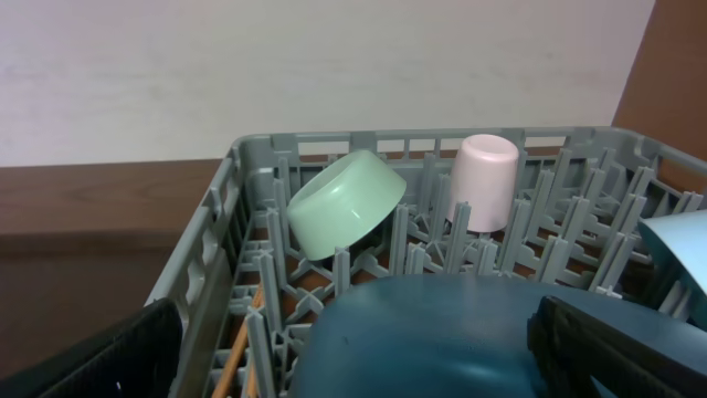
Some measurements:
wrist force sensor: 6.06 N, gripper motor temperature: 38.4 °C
Q: How far does the spot at (345, 205) lie from the point of view of this shot, in centimetres? Spell it out.
A: Twenty-eight centimetres.
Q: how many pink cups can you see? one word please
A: one
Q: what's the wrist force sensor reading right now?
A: the wrist force sensor reads 6.06 N.
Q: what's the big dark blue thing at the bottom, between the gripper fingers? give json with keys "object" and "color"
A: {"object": "bowl", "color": "dark blue"}
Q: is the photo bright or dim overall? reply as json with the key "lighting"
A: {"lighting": "dim"}
Q: Estimate the real-world distance between the pink cup at (485, 181) and the spot at pixel (418, 137). [centimetres] Spell it out.
A: Thirteen centimetres.
